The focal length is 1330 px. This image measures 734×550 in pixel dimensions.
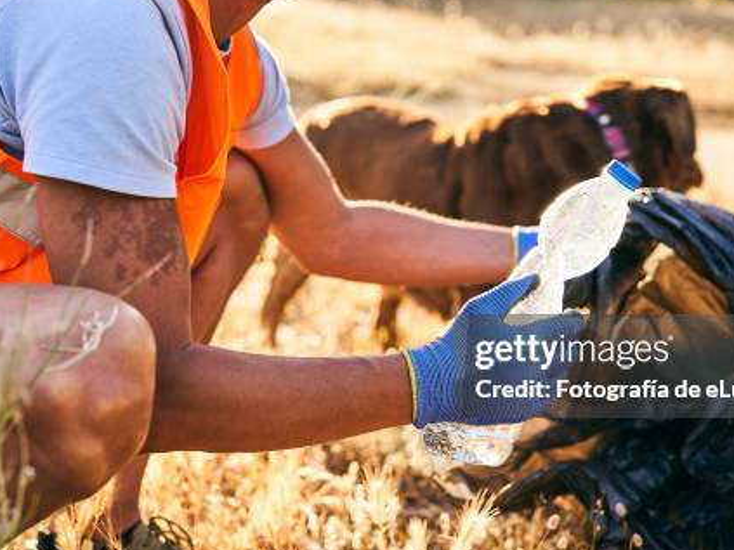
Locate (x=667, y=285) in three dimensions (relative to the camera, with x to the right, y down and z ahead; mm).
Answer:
(689, 24, 3066)

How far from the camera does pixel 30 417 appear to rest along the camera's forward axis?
6.56ft

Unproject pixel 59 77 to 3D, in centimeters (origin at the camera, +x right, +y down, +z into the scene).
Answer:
(-46, -30, 201)

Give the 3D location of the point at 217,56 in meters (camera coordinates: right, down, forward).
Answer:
(-0.25, -0.37, 2.24)

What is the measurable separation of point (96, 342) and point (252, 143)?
1.10 m

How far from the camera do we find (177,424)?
7.11 ft

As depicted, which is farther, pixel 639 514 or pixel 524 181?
pixel 524 181

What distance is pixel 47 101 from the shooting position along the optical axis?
78.8 inches

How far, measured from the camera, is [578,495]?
9.65ft

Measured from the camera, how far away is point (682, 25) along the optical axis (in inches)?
556

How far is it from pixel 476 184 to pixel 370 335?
2.09 ft

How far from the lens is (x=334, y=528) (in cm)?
301

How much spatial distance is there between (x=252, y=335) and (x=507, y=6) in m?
12.3

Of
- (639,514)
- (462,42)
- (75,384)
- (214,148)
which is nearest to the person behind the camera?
(75,384)

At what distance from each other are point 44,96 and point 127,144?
5.6 inches

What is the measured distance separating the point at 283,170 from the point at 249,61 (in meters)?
0.31

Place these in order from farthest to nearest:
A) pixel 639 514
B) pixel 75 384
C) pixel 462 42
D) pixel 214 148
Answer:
pixel 462 42
pixel 639 514
pixel 214 148
pixel 75 384

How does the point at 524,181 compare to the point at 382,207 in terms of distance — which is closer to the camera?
the point at 382,207

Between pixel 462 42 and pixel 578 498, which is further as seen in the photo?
pixel 462 42

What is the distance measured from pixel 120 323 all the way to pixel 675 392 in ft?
4.87

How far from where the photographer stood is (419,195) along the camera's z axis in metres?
4.68

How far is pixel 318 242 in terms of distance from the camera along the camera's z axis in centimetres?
314

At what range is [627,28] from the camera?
1373cm
